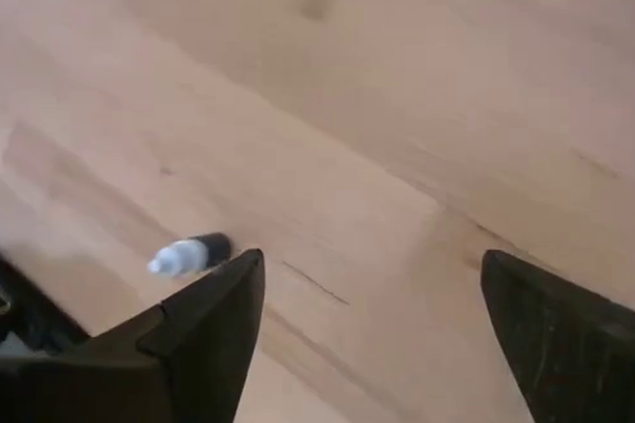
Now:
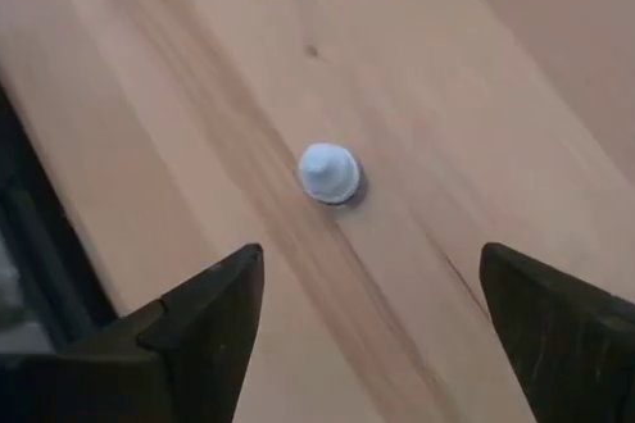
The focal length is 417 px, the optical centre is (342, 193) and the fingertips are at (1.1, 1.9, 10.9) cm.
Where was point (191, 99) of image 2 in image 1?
[117, 232]
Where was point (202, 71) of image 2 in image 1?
[114, 212]
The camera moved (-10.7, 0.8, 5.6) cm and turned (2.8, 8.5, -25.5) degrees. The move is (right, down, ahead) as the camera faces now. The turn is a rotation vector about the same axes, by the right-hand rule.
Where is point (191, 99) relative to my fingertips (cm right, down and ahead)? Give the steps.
In image 1: (117, 232)
Lens distortion: small
With the camera's turn undone = (117, 232) rotated by (-2.8, -8.5, 25.5) degrees = (33, 131)
Parallax in x = 33 - 191 = -158 px
Pixels from centre = 33 - 342 = -309 px
Depth = (focal length * move right - pixels from centre * move ahead) / parallax = (417 * (-10.7) - (-309) * 5.6) / (-158) = (-4461.9 - (-1730.4)) / (-158) = -2731.5 / (-158) = 17.3 cm
Right of the camera = (x - centre x) * depth / focal length = (191 - 342) * 17.3 / 417 = -6.3 cm
Down from the camera = (y - centre y) * depth / focal length = (99 - 193) * 17.3 / 417 = -3.9 cm
Offset = (right, down, depth) - fingertips = (-6.3, -3.9, 17.3) - (1.1, 1.9, 10.9) = (-7.4, -5.8, 6.4) cm
Would the fingertips close on that exact spot? no
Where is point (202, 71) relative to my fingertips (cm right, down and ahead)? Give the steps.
In image 1: (114, 212)
Lens distortion: small
With the camera's turn undone = (114, 212) rotated by (-2.8, -8.5, 25.5) degrees = (40, 110)
Parallax in x = 40 - 202 = -162 px
Pixels from centre = 40 - 342 = -302 px
Depth = (focal length * move right - pixels from centre * move ahead) / parallax = (417 * (-10.7) - (-302) * 5.6) / (-162) = (-4461.9 - (-1691.2)) / (-162) = -2770.7 / (-162) = 17.1 cm
Right of the camera = (x - centre x) * depth / focal length = (202 - 342) * 17.1 / 417 = -5.7 cm
Down from the camera = (y - centre y) * depth / focal length = (71 - 193) * 17.1 / 417 = -5.0 cm
Offset = (right, down, depth) - fingertips = (-5.7, -5.0, 17.1) - (1.1, 1.9, 10.9) = (-6.8, -6.9, 6.2) cm
Would the fingertips close on that exact spot? no
